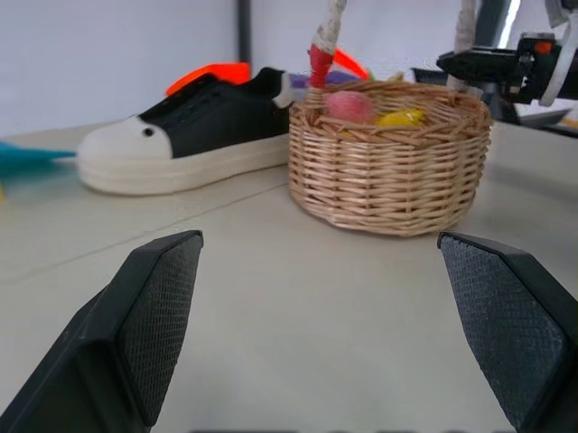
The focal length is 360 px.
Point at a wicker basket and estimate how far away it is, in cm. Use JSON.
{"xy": [404, 180], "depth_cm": 28.7}
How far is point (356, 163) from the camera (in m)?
0.291
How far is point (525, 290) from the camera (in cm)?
6.7
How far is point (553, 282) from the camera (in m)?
0.067
